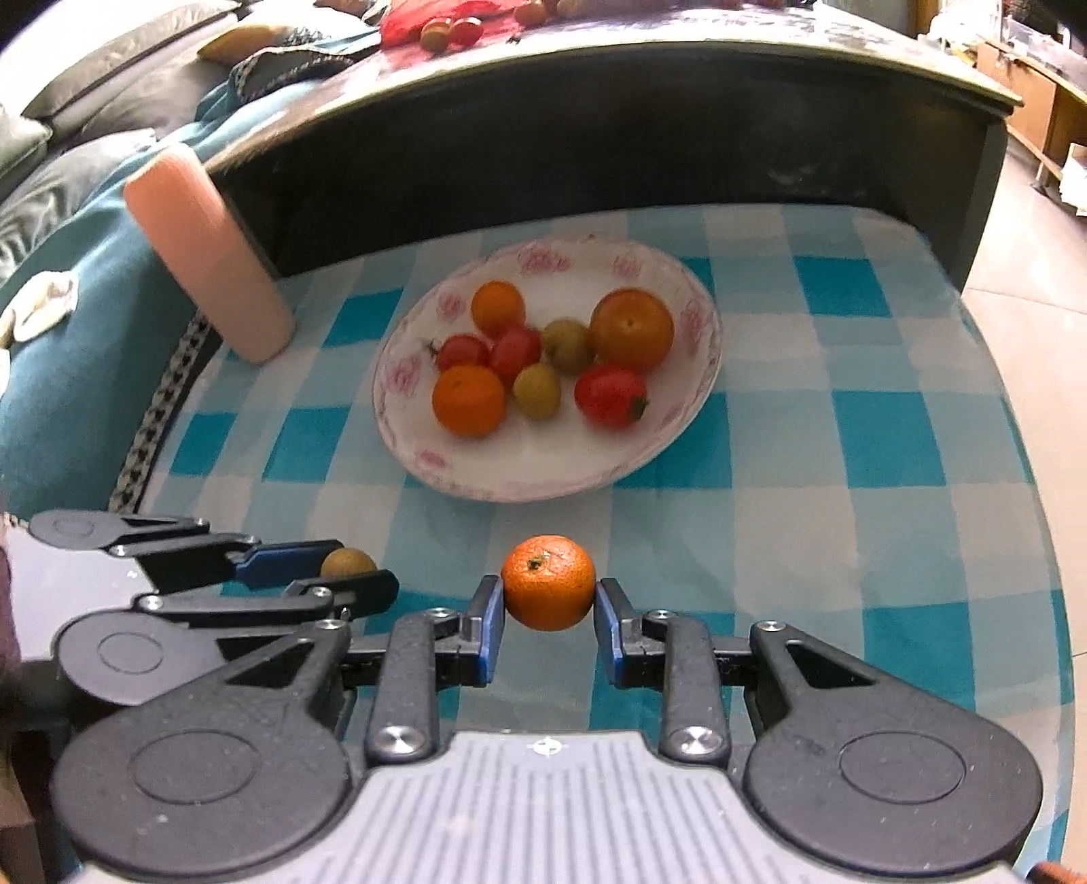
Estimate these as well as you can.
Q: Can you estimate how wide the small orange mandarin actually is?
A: 0.026 m
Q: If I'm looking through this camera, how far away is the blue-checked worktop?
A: 0.203 m
